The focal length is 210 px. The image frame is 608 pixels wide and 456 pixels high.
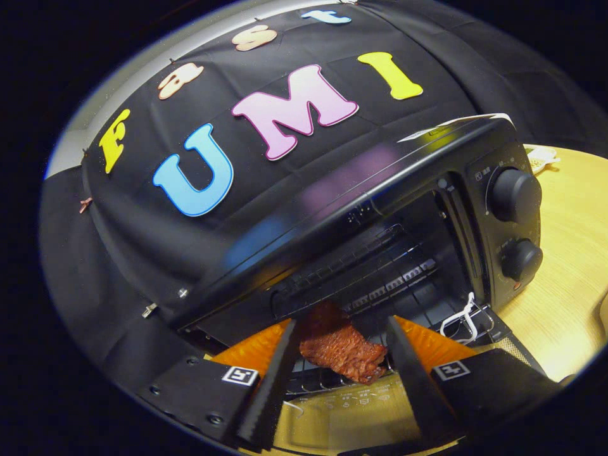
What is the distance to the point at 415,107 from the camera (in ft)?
1.76

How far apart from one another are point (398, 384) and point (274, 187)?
64.1 cm

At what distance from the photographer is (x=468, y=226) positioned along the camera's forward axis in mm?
94

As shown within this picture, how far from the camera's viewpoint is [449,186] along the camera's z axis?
85 mm

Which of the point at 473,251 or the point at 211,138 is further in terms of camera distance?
the point at 211,138

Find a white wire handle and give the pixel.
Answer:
(461, 320)

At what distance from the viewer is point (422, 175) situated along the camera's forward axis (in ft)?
0.26

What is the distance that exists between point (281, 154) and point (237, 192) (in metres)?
0.20

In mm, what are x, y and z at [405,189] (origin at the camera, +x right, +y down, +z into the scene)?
(45, -20, 83)

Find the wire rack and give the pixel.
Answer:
(384,285)

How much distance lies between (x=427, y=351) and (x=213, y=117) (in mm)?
846

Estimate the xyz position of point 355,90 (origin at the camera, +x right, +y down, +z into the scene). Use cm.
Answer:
(14.6, -54.2, 53.9)

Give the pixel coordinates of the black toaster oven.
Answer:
(369, 183)

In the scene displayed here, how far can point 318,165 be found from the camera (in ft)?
2.05

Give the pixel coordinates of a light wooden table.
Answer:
(579, 253)

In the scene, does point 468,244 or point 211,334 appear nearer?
point 468,244

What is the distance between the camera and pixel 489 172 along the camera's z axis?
0.07m

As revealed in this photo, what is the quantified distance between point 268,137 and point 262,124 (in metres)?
0.06

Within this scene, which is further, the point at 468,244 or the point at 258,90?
the point at 258,90

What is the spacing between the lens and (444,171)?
0.259ft

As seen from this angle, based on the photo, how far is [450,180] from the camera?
8.3 centimetres
